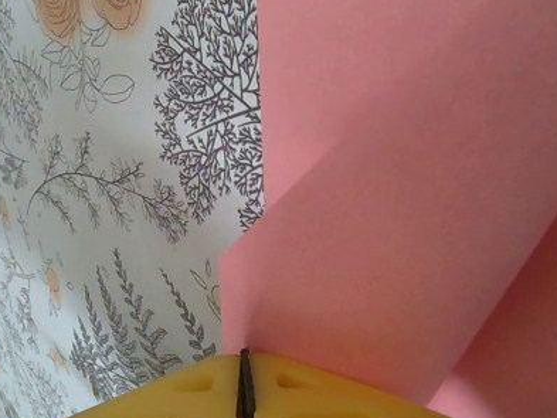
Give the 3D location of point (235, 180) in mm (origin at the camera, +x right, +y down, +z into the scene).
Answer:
(-10, -7, 129)

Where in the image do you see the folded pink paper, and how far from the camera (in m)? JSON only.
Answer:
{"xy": [461, 111], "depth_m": 0.077}

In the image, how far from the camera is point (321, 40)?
0.096 m

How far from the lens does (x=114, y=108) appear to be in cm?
16.2

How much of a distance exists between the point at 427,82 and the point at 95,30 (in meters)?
0.116

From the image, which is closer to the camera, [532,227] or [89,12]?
[532,227]

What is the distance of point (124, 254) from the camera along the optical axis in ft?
0.595

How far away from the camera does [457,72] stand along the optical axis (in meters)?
0.076

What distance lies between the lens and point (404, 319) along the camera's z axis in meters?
0.087

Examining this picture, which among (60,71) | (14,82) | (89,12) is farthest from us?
(14,82)

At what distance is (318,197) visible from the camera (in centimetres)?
9.2

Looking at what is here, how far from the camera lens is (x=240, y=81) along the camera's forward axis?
119 mm

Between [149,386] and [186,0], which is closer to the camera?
[149,386]

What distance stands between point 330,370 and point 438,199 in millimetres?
32

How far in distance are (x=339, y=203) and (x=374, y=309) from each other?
17 millimetres

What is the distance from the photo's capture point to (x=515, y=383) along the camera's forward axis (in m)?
0.089

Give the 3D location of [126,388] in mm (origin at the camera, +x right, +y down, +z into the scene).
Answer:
(-57, 67, 208)

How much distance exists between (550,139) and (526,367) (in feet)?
0.117
